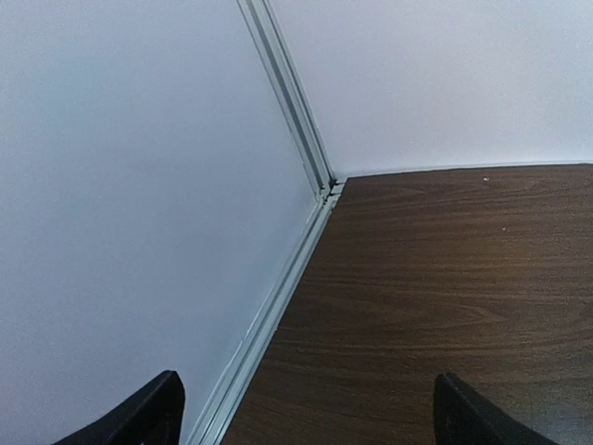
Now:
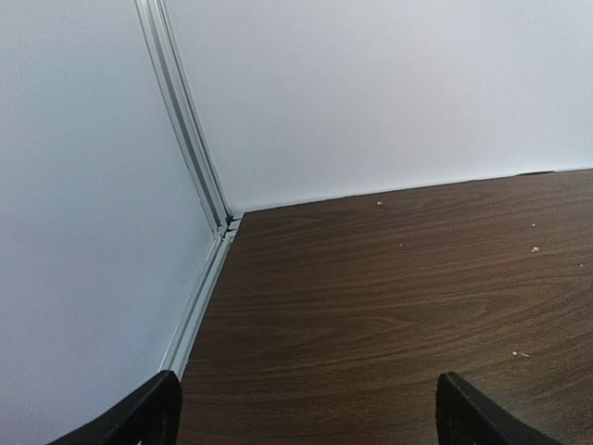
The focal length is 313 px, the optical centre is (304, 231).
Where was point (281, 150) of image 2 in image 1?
[387, 116]
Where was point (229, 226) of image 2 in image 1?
[331, 190]
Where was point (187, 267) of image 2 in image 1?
[287, 231]
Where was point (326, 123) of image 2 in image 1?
[434, 90]
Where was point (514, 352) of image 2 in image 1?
out of view
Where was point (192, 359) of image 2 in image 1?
[281, 326]
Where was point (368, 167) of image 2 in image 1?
[476, 139]
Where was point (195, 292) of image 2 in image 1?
[292, 257]
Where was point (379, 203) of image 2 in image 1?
[486, 179]
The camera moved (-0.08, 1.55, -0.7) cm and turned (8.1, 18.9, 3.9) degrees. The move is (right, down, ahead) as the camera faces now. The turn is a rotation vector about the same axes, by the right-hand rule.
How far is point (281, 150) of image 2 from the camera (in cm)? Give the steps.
Same point in image 1: (387, 116)
Lens distortion: too large to triangulate
Estimated depth: about 45.1 cm
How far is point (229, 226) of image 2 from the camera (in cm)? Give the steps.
Same point in image 1: (331, 190)
Lens distortion: small
Without the rotation = (331, 190) rotated by (-8.1, -18.9, -3.9) degrees = (225, 236)
Disparity in y = 236 - 226 = 10 px
Pixels from centre = 236 - 231 = 5 px
Depth = (focal length * move down - pixels from centre * move ahead) / disparity = (313 * 1.55 - 5 * (-0.7)) / 10 = (485.15 - (-3.5)) / 10 = 488.65 / 10 = 48.9 cm
